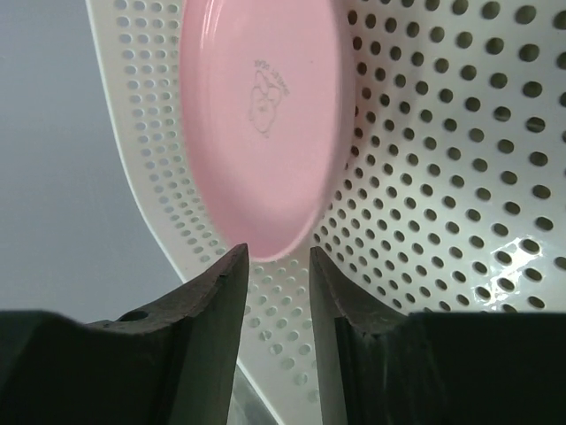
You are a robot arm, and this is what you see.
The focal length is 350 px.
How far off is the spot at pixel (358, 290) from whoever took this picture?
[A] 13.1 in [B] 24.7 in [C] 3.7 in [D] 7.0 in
[C] 3.7 in
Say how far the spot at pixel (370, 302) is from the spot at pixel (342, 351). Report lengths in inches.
0.9 in
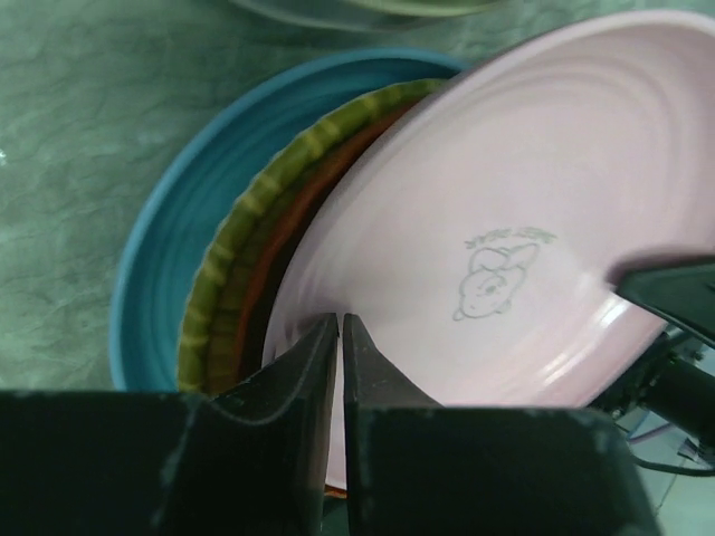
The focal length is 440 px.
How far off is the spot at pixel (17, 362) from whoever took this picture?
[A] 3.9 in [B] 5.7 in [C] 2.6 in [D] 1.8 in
[B] 5.7 in
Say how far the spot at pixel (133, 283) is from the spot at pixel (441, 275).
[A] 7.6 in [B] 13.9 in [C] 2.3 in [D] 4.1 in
[D] 4.1 in
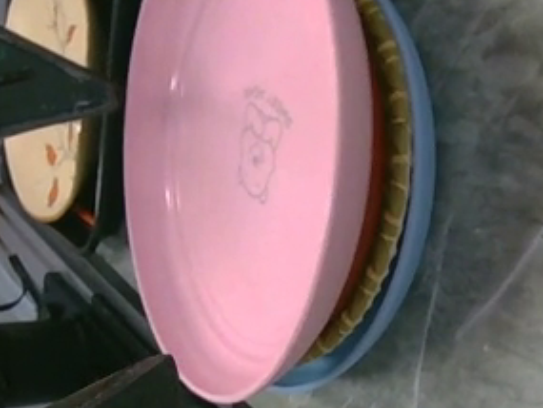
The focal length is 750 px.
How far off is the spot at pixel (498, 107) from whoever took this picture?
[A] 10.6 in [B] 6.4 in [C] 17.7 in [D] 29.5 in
[A] 10.6 in
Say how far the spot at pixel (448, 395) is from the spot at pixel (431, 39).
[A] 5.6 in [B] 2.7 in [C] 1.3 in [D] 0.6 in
[A] 5.6 in
